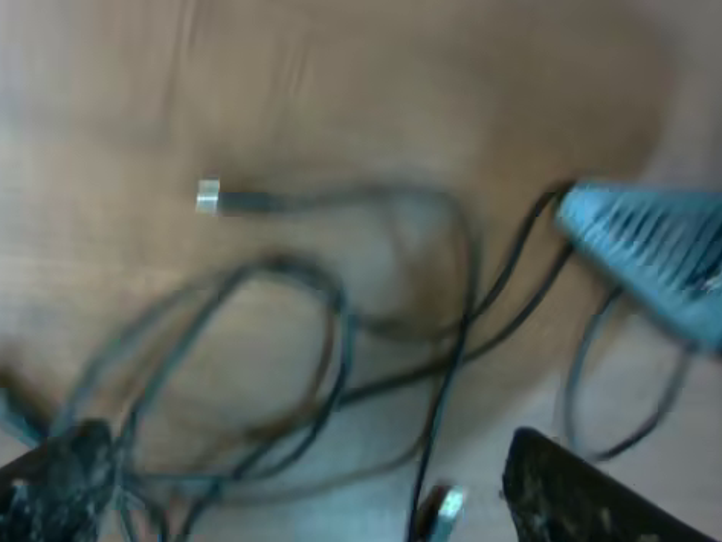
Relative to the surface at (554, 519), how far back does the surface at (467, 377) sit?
14.5 cm

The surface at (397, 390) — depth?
20.8 cm

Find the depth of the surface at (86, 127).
13.5 cm

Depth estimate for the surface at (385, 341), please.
20.0 cm

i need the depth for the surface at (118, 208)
14.3 cm

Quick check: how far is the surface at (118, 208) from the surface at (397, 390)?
12.9 cm

